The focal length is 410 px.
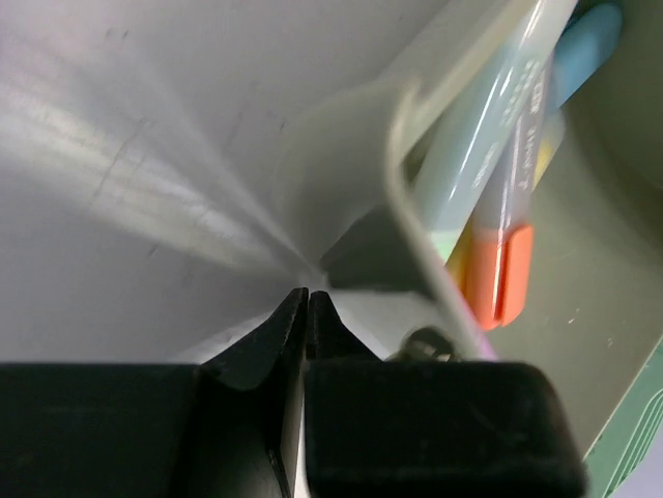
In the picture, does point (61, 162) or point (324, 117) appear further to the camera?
point (324, 117)

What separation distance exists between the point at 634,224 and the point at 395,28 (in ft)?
0.522

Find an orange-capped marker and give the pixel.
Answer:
[499,275]

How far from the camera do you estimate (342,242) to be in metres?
0.133

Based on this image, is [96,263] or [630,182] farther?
[630,182]

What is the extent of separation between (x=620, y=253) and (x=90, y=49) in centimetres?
23.9

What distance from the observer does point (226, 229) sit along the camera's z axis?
0.414 feet

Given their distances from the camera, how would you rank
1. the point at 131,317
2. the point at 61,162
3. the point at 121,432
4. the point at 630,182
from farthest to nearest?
the point at 630,182 → the point at 131,317 → the point at 61,162 → the point at 121,432

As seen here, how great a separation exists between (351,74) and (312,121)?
0.087 ft

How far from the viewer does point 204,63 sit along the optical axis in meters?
0.107

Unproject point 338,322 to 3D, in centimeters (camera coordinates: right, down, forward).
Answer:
(0.4, 1.8, 10.7)

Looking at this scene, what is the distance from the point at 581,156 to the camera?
0.202 m

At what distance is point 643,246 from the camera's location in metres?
0.202

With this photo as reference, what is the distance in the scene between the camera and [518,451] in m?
0.030

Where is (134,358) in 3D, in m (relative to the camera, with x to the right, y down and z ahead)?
(-0.056, 0.031, 0.120)

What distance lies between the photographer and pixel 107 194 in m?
0.101

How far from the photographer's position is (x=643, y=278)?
20.2 cm
